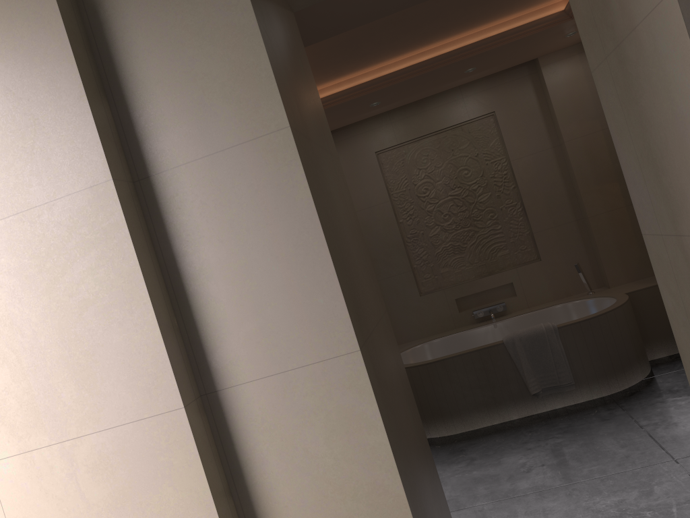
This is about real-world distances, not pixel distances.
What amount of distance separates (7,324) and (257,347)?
694mm

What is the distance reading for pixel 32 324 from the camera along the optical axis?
164cm

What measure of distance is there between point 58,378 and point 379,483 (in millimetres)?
923

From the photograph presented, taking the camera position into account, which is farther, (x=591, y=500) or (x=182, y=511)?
(x=591, y=500)

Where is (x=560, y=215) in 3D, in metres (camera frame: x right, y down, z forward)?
(1.81, -0.37, 5.02)

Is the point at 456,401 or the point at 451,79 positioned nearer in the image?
the point at 456,401

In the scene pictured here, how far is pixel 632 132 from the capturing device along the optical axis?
6.61 feet

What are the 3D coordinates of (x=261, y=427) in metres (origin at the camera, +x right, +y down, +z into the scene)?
(-0.23, 0.47, 1.67)

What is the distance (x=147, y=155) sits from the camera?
168 cm

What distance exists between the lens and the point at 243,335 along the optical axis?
1665mm

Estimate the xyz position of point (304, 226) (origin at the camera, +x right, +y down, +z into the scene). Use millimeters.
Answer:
(-109, -87, 1621)

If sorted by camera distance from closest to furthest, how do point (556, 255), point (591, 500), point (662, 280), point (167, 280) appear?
point (167, 280) → point (662, 280) → point (591, 500) → point (556, 255)

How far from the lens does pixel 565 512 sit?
2732mm

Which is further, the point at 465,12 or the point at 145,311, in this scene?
the point at 465,12

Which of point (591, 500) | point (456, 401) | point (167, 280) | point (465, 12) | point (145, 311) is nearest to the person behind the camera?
point (145, 311)

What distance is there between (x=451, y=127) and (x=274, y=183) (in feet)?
12.5

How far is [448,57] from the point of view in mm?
4187

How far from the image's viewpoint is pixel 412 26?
3.67 metres

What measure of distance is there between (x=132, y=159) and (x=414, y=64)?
2945 mm

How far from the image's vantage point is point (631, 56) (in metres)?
1.82

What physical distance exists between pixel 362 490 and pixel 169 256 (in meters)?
0.84

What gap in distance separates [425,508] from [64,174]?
1.44 meters

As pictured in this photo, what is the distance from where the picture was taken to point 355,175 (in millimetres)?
5279
